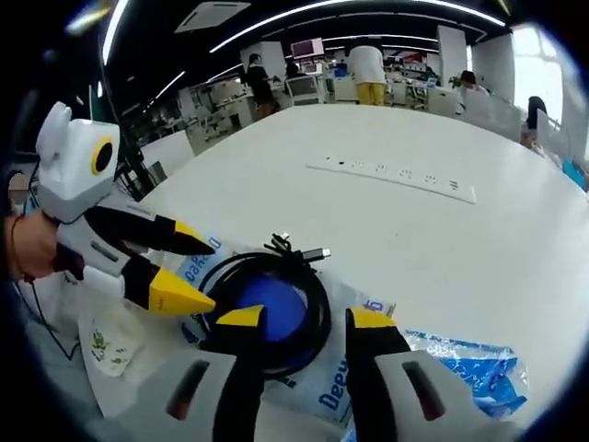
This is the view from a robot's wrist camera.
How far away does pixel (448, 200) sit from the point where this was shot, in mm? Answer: 217 millimeters.
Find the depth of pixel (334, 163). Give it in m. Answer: 0.332 meters.
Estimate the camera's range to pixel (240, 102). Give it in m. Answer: 3.342 meters.
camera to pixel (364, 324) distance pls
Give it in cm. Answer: 8.9 centimeters.
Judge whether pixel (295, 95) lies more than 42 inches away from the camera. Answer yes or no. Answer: Yes.
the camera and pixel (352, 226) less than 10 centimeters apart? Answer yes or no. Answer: No.
